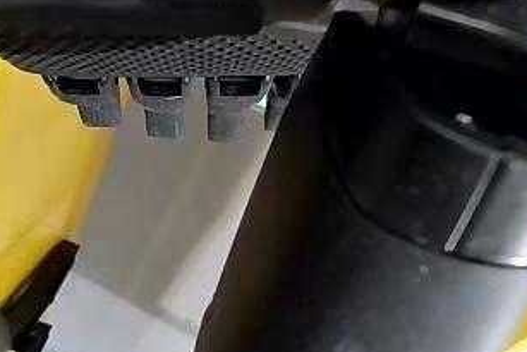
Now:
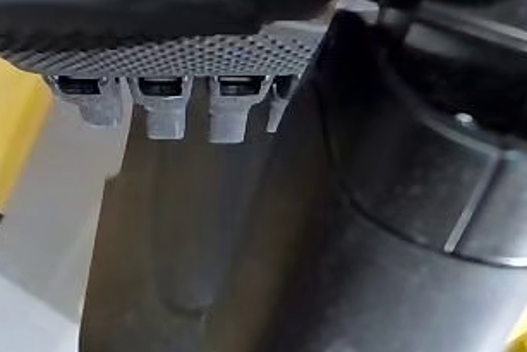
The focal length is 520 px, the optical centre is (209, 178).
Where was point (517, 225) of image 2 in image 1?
on the gripper
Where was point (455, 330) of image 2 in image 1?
on the gripper
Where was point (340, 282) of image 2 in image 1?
on the gripper
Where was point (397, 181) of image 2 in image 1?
on the gripper
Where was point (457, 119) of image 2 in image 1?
on the gripper
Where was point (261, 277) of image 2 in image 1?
on the gripper
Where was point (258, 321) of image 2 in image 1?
on the gripper
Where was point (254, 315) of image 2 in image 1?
on the gripper
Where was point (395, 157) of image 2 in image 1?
on the gripper
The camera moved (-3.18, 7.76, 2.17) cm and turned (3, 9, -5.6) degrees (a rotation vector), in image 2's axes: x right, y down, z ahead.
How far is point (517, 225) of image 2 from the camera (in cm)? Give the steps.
Match in image 1: it moves with the camera, so can't triangulate
Depth by eye ≈ 6.0 cm
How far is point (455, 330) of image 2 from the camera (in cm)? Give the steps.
Match in image 1: it moves with the camera, so can't triangulate
Depth by eye ≈ 6.8 cm
